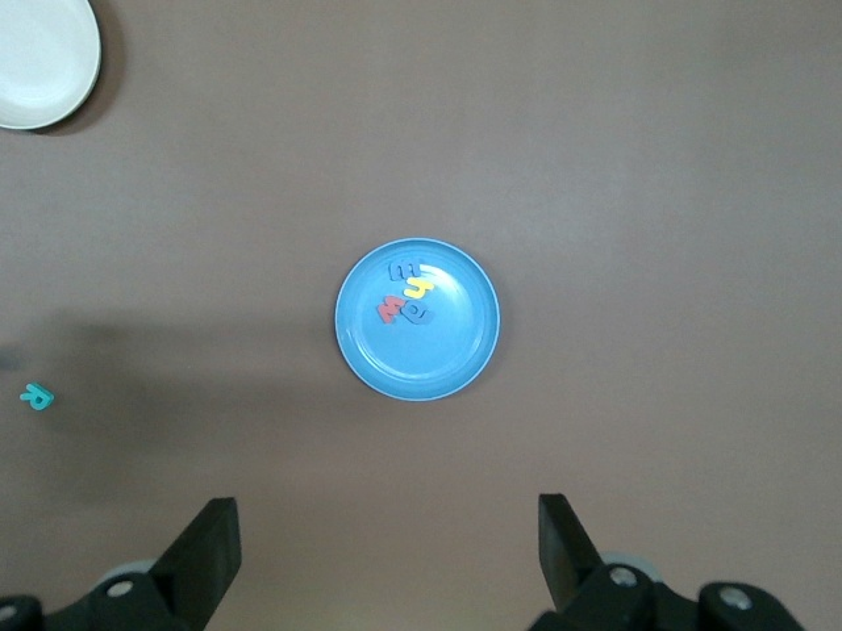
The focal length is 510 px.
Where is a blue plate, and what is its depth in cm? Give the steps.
Pixel: (416, 303)
Endpoints: (336, 319), (499, 319)
Size in pixels = 499 - 336 = 163 px
Real size ≈ 19.7 cm
Distance = focal length × real size / size in pixels = 510 × 19.7 / 163 = 61.6 cm
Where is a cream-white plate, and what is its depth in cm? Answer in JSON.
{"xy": [50, 51], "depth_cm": 60.1}
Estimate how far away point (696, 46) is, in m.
0.590
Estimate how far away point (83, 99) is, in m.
0.598
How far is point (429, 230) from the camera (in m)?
0.622
